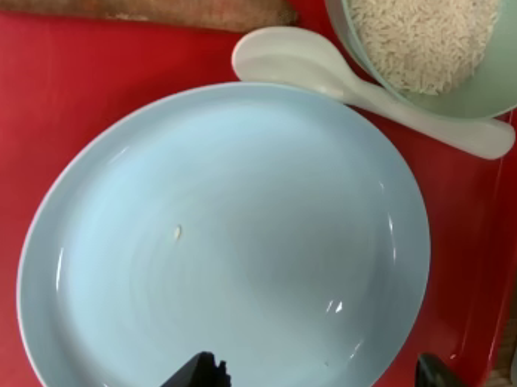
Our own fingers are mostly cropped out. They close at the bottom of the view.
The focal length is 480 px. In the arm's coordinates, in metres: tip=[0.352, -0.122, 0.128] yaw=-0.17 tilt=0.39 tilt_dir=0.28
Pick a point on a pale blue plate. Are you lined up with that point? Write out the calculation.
Pale blue plate: pixel (228, 236)
Spot straight below the gripper: (214, 201)
Error right in the picture ≈ 0.005 m
Error up in the picture ≈ -0.017 m
Picture right, in the arm's axes = (cos(yaw), sin(yaw)) = (cos(-0.17), sin(-0.17)) = (0.986, -0.169)
Picture up, in the arm's axes = (-sin(yaw), cos(yaw)) = (0.169, 0.986)
Move = error right × picture right + error up × picture up = 0.005 × (0.986, -0.169) + (-0.017) × (0.169, 0.986) = (0.002, -0.018) m
Goal = tip + move = (0.352, -0.122) + (0.002, -0.018) = (0.354, -0.140) m
Distance to move = √(0.002² + (-0.018)²) = 0.018 m
Lined up (within 0.02 m)? 0.018 < 0.02, so yes
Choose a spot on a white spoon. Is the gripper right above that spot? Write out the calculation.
White spoon: pixel (284, 55)
Spot straight below the gripper: (214, 201)
Error right in the picture ≈ 0.029 m
Error up in the picture ≈ 0.063 m
Picture right, in the arm's axes = (cos(yaw), sin(yaw)) = (cos(-0.17), sin(-0.17)) = (0.986, -0.169)
Picture up, in the arm's axes = (-sin(yaw), cos(yaw)) = (0.169, 0.986)
Move = error right × picture right + error up × picture up = 0.029 × (0.986, -0.169) + 0.063 × (0.169, 0.986) = (0.039, 0.057) m
Goal = tip + move = (0.352, -0.122) + (0.039, 0.057) = (0.391, -0.065) m
Distance to move = √(0.039² + 0.057²) = 0.069 m
Lined up (within 0.02 m)? 0.069 ≥ 0.02, so no
